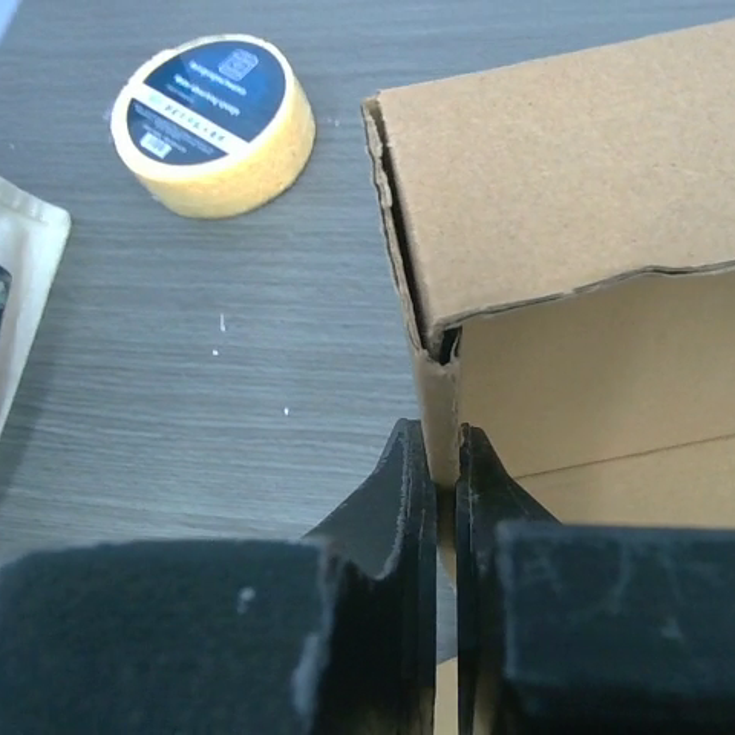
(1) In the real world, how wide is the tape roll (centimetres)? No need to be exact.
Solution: approximately 10 cm
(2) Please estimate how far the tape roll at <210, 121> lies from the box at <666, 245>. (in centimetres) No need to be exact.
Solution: approximately 31 cm
